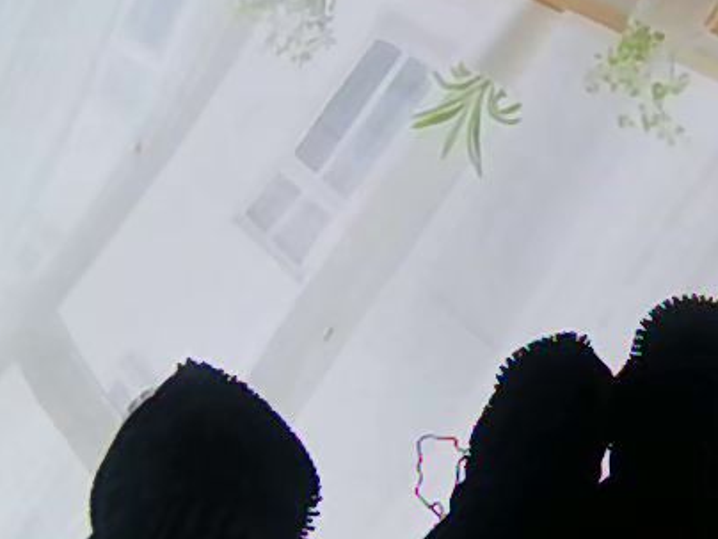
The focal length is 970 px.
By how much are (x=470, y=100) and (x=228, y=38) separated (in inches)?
9.18

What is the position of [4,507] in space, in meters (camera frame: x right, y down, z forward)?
(-0.229, 0.163, 0.722)

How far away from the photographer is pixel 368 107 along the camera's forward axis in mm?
631

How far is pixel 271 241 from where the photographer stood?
25.29 inches

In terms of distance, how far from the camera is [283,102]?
2.254 ft

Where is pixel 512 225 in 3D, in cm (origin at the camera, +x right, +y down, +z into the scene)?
(8.4, -2.4, 52.4)

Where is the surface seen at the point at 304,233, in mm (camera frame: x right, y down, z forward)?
(-28, -21, 624)

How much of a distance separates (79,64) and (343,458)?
420mm

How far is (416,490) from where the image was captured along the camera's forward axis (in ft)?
1.67

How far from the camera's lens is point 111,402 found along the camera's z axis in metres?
0.69

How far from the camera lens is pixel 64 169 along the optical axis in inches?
31.75

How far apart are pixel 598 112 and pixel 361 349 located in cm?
18.6

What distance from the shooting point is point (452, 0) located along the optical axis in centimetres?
61.9

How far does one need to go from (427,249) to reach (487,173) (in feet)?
0.18

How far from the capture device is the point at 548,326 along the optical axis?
0.49 m

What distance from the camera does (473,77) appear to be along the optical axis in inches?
22.90
